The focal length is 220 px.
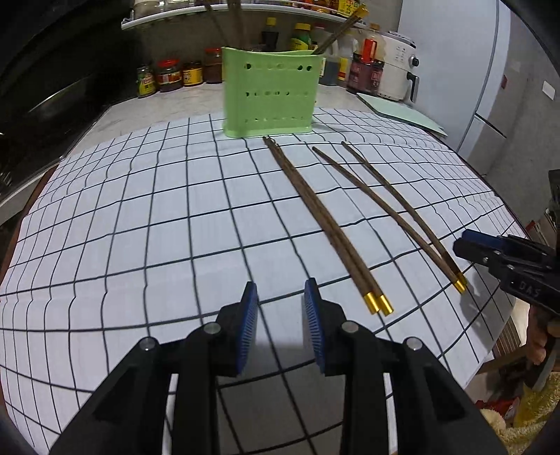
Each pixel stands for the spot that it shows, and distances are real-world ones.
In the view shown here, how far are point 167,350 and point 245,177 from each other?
0.187 metres

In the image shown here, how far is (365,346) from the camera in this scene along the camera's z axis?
2.54 inches

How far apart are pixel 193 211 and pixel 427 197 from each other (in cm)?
28.1

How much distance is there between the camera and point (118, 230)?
0.161 meters

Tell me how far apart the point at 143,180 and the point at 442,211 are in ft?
1.217

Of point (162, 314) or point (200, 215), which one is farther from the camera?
point (200, 215)

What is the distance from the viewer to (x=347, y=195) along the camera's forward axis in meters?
0.216

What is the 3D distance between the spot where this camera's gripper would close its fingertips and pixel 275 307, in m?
0.014

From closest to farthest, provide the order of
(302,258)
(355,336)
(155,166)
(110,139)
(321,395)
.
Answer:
(355,336)
(321,395)
(302,258)
(155,166)
(110,139)

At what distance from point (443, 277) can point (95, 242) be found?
1.091 feet

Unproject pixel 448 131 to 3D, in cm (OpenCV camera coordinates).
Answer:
(65.6, -40.6, 56.8)

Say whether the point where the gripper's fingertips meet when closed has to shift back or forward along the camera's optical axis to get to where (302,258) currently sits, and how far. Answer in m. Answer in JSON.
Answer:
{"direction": "forward", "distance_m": 0.031}

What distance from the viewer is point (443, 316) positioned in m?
0.134

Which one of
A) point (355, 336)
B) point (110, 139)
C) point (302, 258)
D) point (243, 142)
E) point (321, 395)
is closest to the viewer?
point (355, 336)

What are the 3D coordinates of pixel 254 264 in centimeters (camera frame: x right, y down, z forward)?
(-1.8, 2.1, 15.5)

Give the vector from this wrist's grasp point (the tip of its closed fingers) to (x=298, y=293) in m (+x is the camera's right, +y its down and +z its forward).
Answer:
(0.013, 0.005, 0.014)

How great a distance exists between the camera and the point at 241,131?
0.277 metres

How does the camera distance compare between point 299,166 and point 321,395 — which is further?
point 299,166

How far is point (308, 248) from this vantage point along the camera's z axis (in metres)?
0.169

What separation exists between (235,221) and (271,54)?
217 millimetres

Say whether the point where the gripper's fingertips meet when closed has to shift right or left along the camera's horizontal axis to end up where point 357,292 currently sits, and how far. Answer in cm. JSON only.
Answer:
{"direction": "right", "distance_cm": 5.8}

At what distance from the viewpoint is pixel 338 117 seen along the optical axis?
1.257 ft

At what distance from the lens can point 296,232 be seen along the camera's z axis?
179 mm

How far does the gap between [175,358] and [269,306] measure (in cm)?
8.1

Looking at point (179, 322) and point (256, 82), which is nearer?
point (179, 322)

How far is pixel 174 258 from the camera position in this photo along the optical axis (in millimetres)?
151

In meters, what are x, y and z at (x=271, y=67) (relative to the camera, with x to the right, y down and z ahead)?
(-0.010, -0.216, 0.214)
